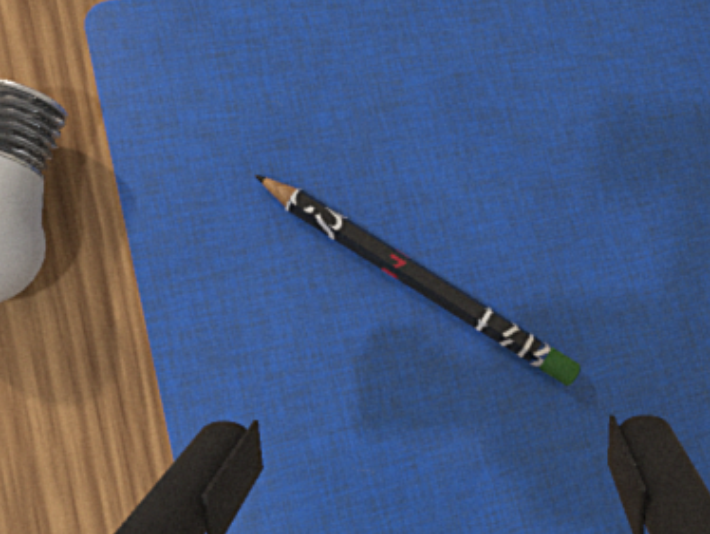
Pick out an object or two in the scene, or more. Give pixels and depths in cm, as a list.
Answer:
- pencil [424, 282]: 27.4 cm

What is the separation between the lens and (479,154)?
30.0cm

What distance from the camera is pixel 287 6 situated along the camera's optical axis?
312mm

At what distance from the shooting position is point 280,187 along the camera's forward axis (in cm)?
28.3

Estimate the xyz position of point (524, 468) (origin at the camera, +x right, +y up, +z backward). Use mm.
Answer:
(66, -78, -267)

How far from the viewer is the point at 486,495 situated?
0.264 m

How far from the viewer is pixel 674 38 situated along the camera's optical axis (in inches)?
12.68

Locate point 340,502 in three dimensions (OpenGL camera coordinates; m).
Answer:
(-0.005, -0.086, -0.261)

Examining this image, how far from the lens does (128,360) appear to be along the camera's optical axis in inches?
10.67

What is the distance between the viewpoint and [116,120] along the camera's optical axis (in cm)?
29.5

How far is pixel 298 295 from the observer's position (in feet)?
0.920
